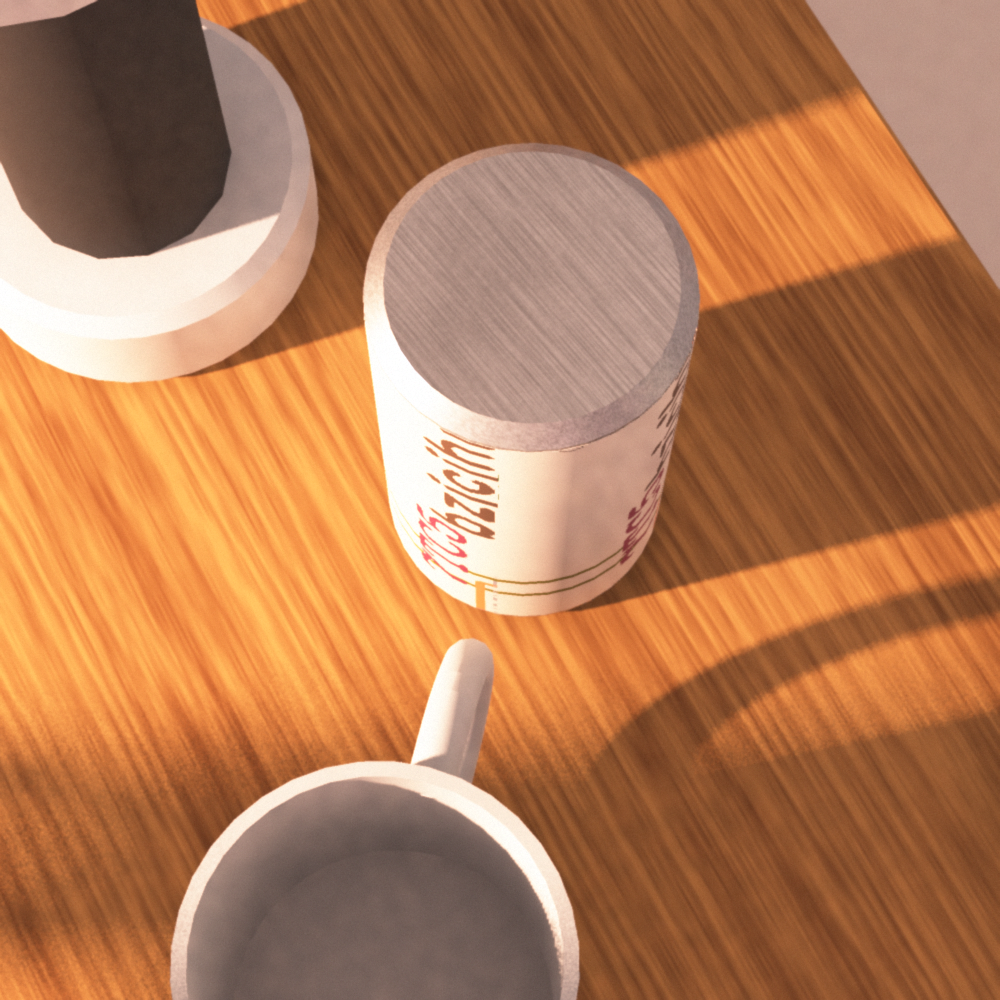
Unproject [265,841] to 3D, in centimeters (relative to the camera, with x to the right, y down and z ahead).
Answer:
(-4.8, 7.0, 45.5)

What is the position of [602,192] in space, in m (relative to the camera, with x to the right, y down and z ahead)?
(0.020, -0.061, 0.440)

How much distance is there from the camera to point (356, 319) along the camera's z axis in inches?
22.19

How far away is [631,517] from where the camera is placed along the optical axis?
1.617ft

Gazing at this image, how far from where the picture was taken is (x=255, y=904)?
49.1cm

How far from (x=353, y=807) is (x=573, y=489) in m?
0.082

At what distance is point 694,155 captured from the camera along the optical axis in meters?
0.579

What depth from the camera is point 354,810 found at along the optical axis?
18.41 inches

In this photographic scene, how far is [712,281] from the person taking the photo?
1.861 ft

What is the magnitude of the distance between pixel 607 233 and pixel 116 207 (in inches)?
5.09

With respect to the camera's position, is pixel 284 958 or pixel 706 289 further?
pixel 706 289

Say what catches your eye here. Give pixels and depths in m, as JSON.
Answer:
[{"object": "mug", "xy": [383, 880], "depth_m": 0.513}]

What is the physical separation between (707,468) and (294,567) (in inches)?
4.11

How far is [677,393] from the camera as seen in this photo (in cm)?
44.7

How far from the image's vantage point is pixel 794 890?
0.516 meters

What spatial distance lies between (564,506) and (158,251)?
133 mm

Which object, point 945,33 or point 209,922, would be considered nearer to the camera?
point 209,922

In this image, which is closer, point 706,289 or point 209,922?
point 209,922
